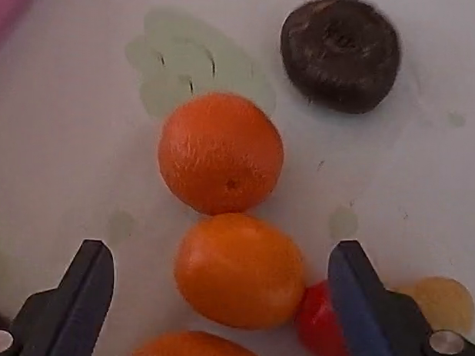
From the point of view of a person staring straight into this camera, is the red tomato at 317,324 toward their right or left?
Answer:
left
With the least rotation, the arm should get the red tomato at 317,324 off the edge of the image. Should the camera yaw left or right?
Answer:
left
